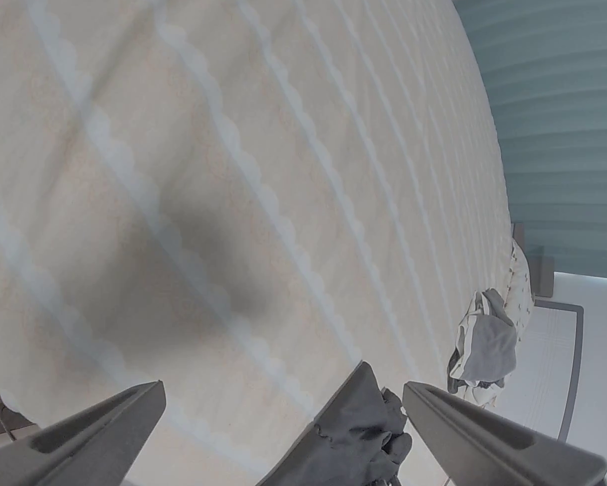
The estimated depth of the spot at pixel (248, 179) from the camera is 184 mm.
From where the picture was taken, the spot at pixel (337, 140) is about 247 mm away.
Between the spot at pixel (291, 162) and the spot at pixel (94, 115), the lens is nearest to the spot at pixel (94, 115).
